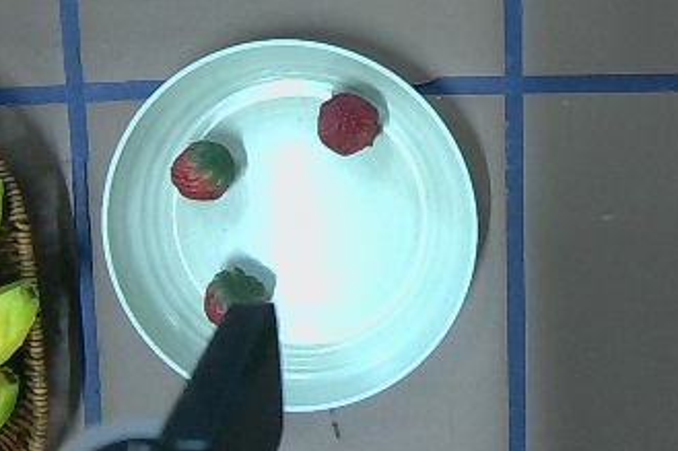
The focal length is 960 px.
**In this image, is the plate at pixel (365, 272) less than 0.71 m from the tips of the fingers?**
Yes

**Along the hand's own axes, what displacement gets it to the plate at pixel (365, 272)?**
Left by 0.080 m, down by 0.133 m and forward by 0.345 m

